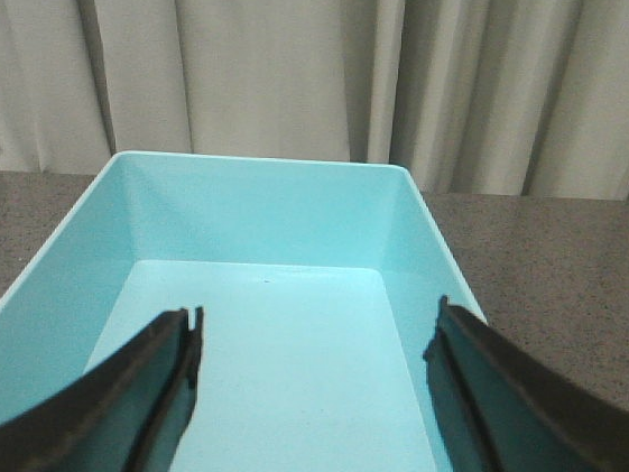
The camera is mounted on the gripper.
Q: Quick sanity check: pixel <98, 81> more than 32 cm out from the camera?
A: Yes
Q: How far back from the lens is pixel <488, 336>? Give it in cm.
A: I'd say 9.9 cm.
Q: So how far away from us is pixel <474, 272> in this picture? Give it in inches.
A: 20.3 in from the camera.
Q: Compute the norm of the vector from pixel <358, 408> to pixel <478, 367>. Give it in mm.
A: I get 276 mm.
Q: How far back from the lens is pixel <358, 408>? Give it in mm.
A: 357 mm or so.
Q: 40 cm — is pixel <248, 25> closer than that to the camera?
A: No
